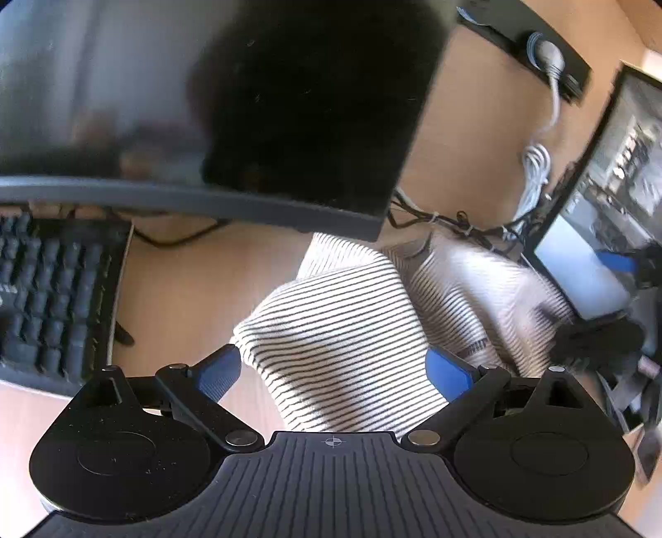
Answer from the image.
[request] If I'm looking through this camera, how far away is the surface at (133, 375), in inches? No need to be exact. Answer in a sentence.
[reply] The depth of the surface at (133, 375) is 6 in.
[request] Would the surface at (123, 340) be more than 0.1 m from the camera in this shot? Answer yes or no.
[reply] Yes.
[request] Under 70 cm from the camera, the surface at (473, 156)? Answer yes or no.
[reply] Yes.
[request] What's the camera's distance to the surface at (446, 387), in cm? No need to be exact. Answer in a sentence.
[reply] The surface at (446, 387) appears at a camera distance of 12 cm.
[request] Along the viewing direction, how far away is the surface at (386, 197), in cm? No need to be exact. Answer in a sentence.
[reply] The distance from the camera to the surface at (386, 197) is 20 cm.
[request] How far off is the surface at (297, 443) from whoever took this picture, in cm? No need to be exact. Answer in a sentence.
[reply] Looking through the camera, the surface at (297, 443) is about 6 cm away.
